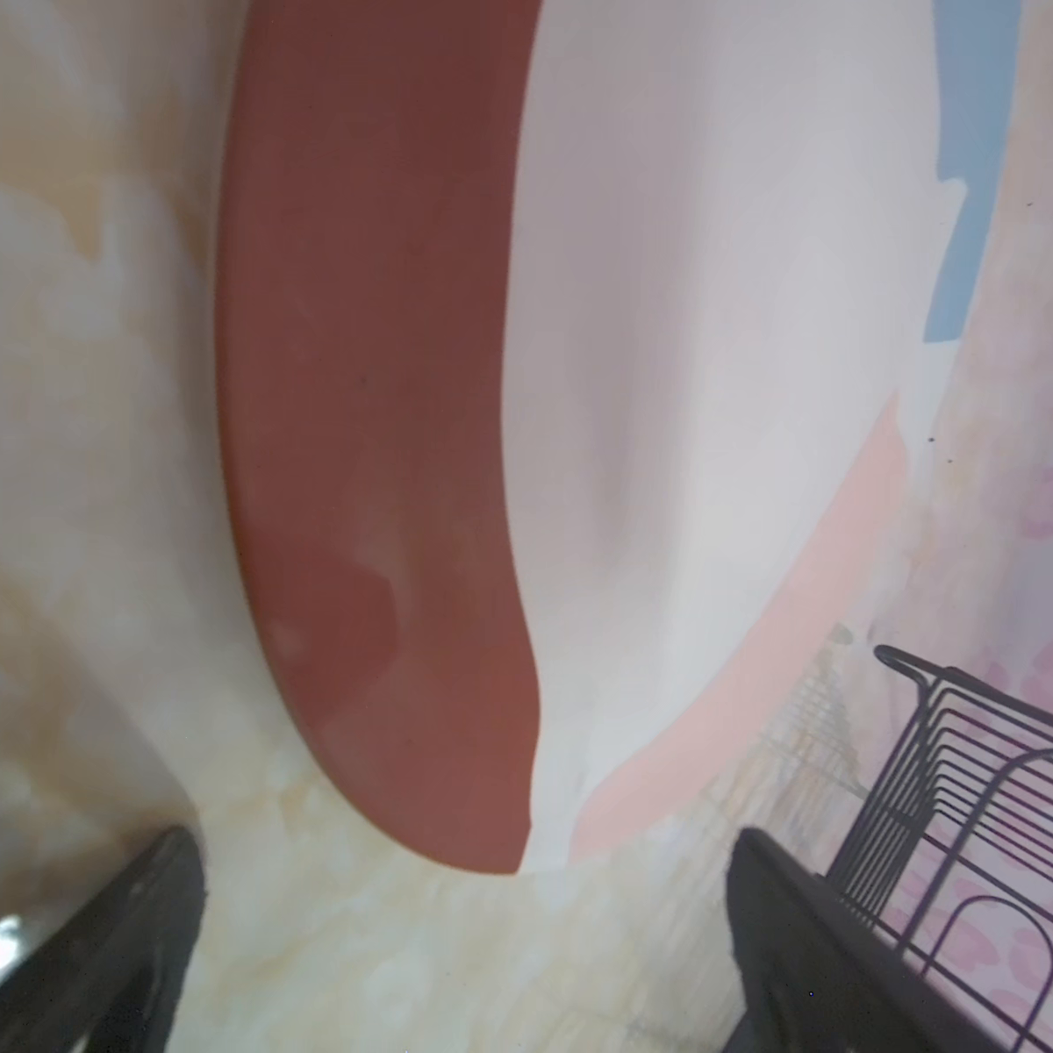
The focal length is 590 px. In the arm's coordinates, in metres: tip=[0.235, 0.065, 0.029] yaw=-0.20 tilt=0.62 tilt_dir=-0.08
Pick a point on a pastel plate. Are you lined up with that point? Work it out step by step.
Pastel plate: at (687, 365)
Where the gripper would land, going straight down: (382, 774)
Offset right in the picture ~ 0.076 m
Offset up in the picture ~ 0.065 m
Picture right, in the arm's axes = (cos(yaw), sin(yaw)) = (cos(-0.20), sin(-0.20)) = (0.980, -0.199)
Picture up, in the arm's axes = (-sin(yaw), cos(yaw)) = (0.199, 0.980)
Move = offset right * picture right + offset up * picture up = 0.076 * (0.980, -0.199) + 0.065 * (0.199, 0.980) = (0.087, 0.049) m
New position = tip + move = (0.235, 0.065) + (0.087, 0.049) = (0.322, 0.114) m
Length of the move = sqrt(0.087**2 + 0.049**2) = 0.100 m
Lined up (within 0.02 m)? 0.100 >= 0.02, so no
